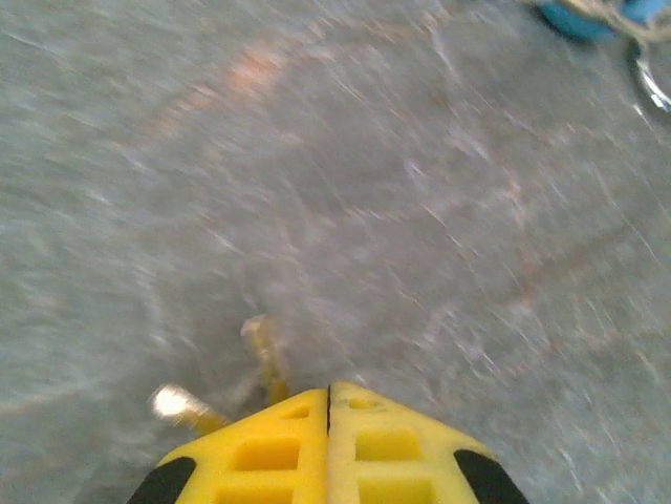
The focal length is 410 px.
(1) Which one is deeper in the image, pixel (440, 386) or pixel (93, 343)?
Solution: pixel (440, 386)
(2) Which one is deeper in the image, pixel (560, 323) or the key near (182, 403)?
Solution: pixel (560, 323)
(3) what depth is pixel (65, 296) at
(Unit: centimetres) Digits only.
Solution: 8.9
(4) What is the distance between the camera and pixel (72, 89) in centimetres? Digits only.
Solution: 9.7
